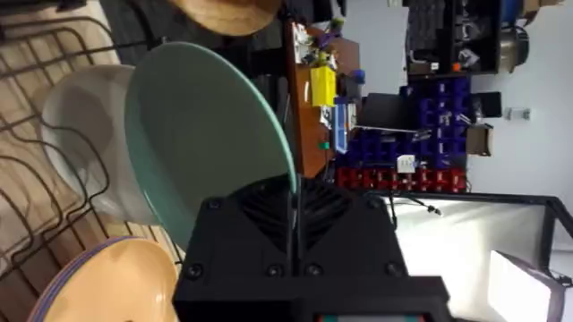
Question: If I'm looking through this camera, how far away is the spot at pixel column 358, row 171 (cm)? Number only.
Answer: 410.2

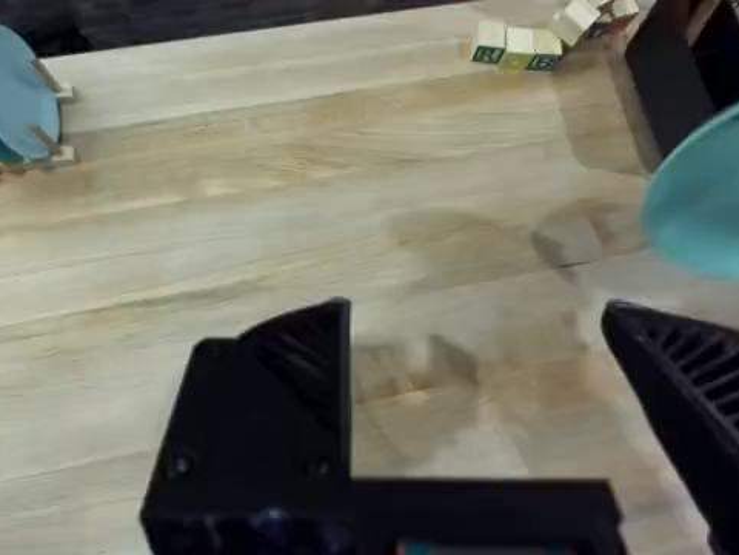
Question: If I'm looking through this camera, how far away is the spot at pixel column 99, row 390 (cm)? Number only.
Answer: 50.8

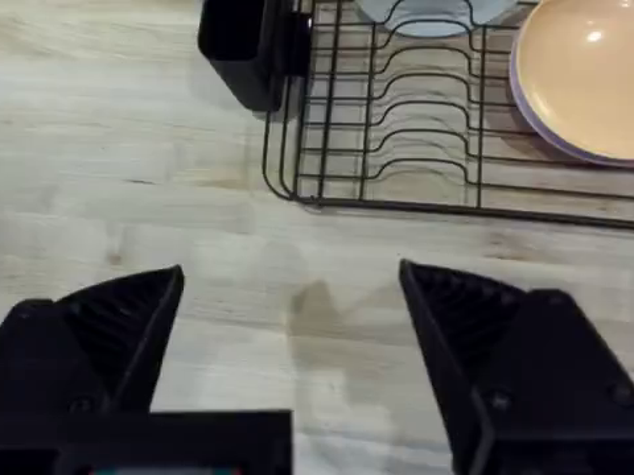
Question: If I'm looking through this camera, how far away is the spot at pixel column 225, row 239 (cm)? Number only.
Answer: 48.7

